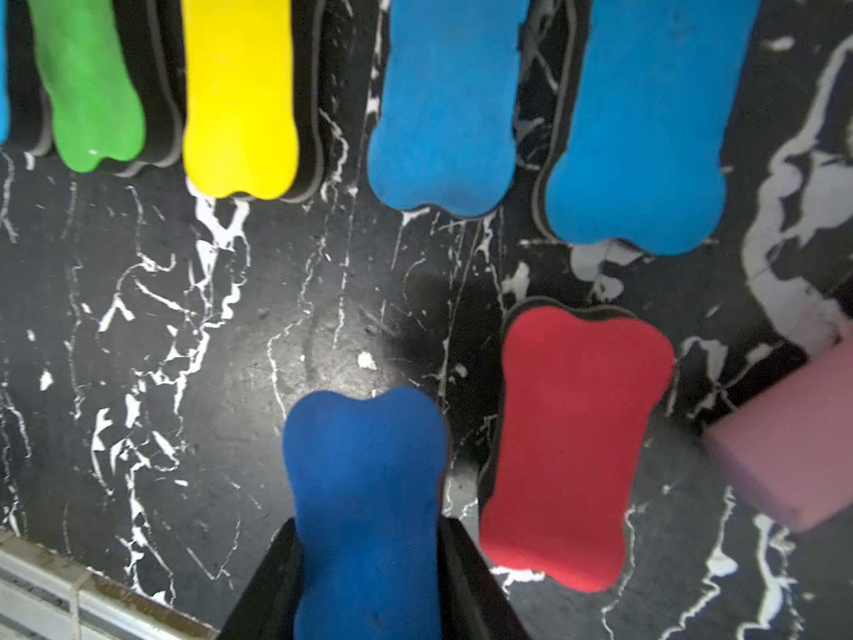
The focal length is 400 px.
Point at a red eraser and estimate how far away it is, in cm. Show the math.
Pixel: (587, 373)
Edges: (533, 569), (597, 320)
Apparent span = √((597 - 533)² + (569 - 320)²) = 257 px
Actual span ≈ 6.7 cm
Depth = focal length × actual span / apparent span = 400 × 6.7 / 257 = 10.4 cm
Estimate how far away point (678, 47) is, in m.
0.085
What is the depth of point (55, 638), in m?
0.214
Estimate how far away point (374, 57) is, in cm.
12.0
